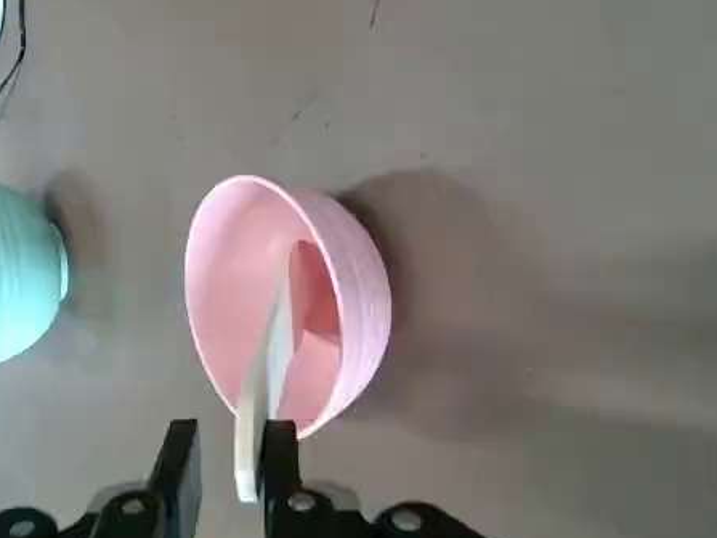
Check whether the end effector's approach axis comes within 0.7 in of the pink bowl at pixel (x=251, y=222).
No
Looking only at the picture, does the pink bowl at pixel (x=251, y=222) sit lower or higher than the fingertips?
Higher
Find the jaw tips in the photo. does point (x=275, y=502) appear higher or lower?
Lower
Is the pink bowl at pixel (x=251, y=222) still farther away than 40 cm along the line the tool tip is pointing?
No
